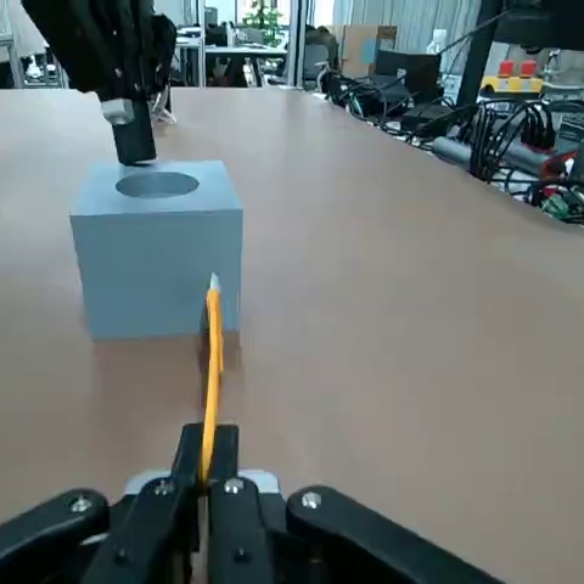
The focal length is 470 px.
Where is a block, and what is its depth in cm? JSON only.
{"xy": [158, 225], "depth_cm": 24.2}
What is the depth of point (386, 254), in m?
0.387
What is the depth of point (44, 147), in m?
0.683
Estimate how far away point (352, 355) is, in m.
0.269
